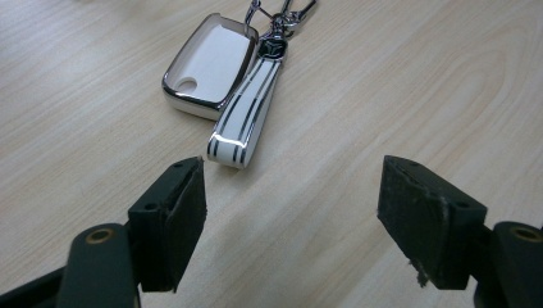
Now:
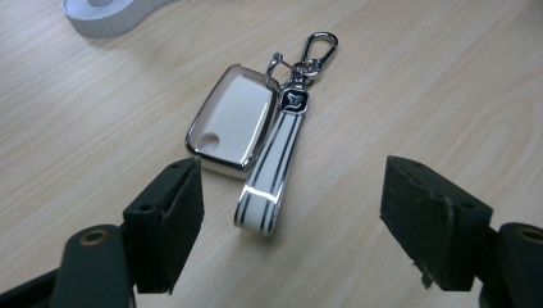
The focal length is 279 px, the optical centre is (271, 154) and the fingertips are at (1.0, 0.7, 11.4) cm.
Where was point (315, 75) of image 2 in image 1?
[294, 26]
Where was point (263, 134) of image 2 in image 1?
[238, 78]
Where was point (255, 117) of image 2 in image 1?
[233, 63]
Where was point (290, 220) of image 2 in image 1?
[265, 159]
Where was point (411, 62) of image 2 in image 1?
[391, 16]
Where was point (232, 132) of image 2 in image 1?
[210, 78]
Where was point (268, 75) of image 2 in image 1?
[246, 23]
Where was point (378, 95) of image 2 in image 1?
[357, 46]
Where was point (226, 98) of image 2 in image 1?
[204, 46]
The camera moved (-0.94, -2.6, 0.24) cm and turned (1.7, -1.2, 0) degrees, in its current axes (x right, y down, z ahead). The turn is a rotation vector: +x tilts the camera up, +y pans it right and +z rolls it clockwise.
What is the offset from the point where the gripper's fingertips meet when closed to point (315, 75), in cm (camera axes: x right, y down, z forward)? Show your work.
Match in image 1: (294, 26)
Lens distortion: small
With the camera's turn undone = (294, 26) rotated by (-1.7, 1.2, 0) degrees = (300, 36)
Parallax in y = 36 - 75 = -39 px
Pixels from centre = 36 - 154 = -118 px
Depth = (focal length × move down - pixels from centre × move ahead) / parallax = (279 × (-2.6) - (-118) × 0.24) / (-39) = (-725.4 - (-28.32)) / (-39) = -697.08 / (-39) = 17.9 cm
Right of the camera = (x - centre x) × depth / focal length = (315 - 271) × 17.9 / 279 = 2.8 cm
Down from the camera = (y - centre y) × depth / focal length = (75 - 154) × 17.9 / 279 = -5.1 cm
Offset = (right, down, depth) - fingertips = (2.8, -5.1, 17.9) - (1.0, 0.7, 11.4) = (1.8, -5.8, 6.5) cm
Between the fingers? no
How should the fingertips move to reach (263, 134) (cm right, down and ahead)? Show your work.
Match in image 1: (238, 78)
Lens distortion: small
With the camera's turn undone = (238, 78) rotated by (-1.7, 1.2, 0) degrees = (244, 87)
Parallax in y = 87 - 134 = -47 px
Pixels from centre = 87 - 154 = -67 px
Depth = (focal length × move down - pixels from centre × move ahead) / parallax = (279 × (-2.6) - (-67) × 0.24) / (-47) = (-725.4 - (-16.08)) / (-47) = -709.32 / (-47) = 15.1 cm
Right of the camera = (x - centre x) × depth / focal length = (263 - 271) × 15.1 / 279 = -0.4 cm
Down from the camera = (y - centre y) × depth / focal length = (134 - 154) × 15.1 / 279 = -1.1 cm
Offset = (right, down, depth) - fingertips = (-0.4, -1.1, 15.1) - (1.0, 0.7, 11.4) = (-1.4, -1.8, 3.7) cm
Between the fingers? no
